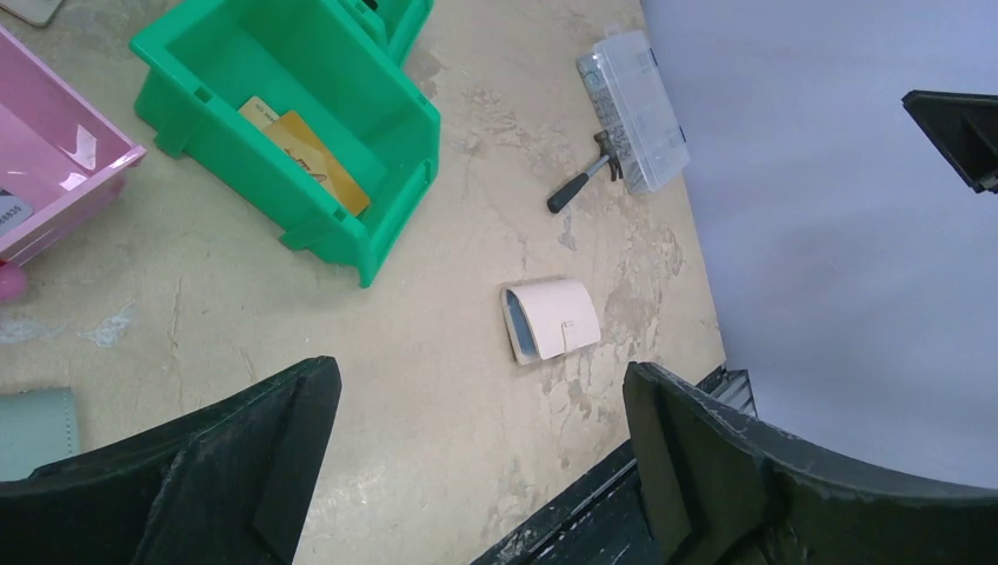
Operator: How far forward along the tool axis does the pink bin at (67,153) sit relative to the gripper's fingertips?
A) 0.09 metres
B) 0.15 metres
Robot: B
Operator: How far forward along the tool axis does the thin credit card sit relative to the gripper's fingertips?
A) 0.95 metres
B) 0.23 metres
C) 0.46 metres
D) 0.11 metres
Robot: D
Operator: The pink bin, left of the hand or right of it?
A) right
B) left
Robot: B
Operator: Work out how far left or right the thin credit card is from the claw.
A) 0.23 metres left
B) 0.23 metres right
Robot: A
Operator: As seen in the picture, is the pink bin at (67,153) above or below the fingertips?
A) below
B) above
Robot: B
